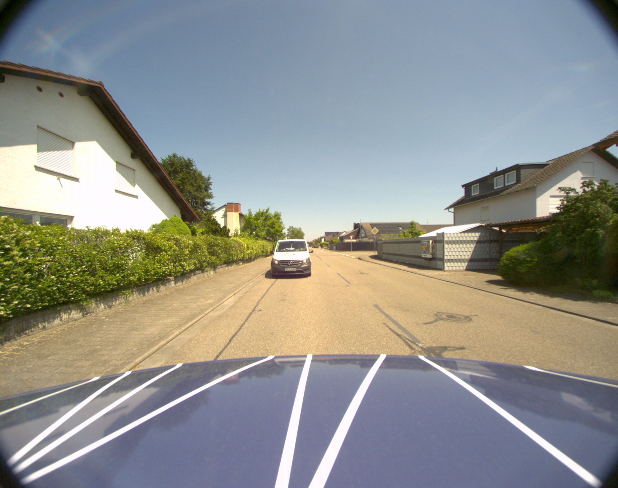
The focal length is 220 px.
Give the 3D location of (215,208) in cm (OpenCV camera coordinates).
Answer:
(-1516, -603, 3463)

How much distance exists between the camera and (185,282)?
828 cm

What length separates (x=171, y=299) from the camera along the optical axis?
6.56m

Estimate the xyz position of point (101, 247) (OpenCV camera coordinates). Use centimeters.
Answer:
(-520, 2, 541)

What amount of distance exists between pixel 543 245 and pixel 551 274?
138 centimetres

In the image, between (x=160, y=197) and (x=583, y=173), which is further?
(x=583, y=173)

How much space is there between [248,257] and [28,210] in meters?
11.3

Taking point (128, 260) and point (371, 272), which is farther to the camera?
point (371, 272)

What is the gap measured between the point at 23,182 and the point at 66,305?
5615 mm

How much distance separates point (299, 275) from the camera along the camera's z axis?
9.69 m

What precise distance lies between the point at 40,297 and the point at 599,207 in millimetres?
12345

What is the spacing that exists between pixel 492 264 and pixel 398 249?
6452mm

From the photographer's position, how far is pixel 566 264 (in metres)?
6.60

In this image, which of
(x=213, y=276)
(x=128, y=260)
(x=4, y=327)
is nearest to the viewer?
(x=4, y=327)

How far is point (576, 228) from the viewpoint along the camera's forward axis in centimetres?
613

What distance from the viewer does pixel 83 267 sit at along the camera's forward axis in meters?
4.30

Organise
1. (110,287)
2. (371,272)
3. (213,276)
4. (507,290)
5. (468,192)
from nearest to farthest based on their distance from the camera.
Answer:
(110,287), (507,290), (213,276), (371,272), (468,192)

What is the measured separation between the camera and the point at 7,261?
3.15 m

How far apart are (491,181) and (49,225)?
3123 cm

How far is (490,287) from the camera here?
8.09m

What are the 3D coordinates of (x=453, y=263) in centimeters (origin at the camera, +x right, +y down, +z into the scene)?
(774, 94, 1170)

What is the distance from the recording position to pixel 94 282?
198 inches

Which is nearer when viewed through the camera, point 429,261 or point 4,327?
point 4,327
